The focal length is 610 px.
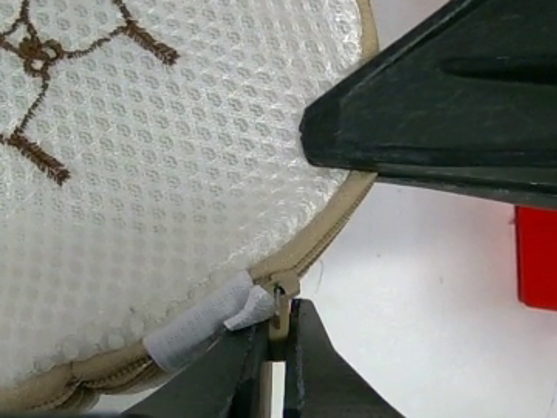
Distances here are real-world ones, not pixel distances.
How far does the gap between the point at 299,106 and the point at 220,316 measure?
0.051 metres

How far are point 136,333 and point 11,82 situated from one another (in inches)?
2.44

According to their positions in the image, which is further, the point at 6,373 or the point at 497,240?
the point at 497,240

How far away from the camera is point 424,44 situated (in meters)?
0.135

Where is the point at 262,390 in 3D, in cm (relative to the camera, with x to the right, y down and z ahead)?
(-0.2, 2.7, 9.0)

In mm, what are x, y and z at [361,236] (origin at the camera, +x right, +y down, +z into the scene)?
(47, 15, 342)

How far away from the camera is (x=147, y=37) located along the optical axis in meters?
0.141

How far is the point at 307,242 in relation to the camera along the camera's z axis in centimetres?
13.1

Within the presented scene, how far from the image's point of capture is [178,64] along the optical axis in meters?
0.141

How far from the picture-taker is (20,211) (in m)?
0.133

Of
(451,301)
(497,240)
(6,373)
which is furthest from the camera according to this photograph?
(497,240)

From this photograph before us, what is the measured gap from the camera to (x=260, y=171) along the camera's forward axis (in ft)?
0.450

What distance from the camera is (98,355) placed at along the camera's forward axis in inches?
5.12

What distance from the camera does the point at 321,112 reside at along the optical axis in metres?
0.136

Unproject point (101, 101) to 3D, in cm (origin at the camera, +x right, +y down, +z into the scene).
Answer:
(-3.9, -2.4, 13.8)

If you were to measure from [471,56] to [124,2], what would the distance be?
0.260 ft

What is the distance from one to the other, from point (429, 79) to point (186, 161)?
5.7cm

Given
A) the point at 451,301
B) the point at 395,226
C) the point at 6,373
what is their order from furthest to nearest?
the point at 451,301 → the point at 395,226 → the point at 6,373

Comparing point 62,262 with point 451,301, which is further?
point 451,301

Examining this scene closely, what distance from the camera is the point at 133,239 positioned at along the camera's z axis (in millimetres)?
135

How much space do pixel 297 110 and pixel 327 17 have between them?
0.076 ft

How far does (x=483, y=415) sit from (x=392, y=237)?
155mm

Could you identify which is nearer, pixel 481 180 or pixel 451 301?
pixel 481 180
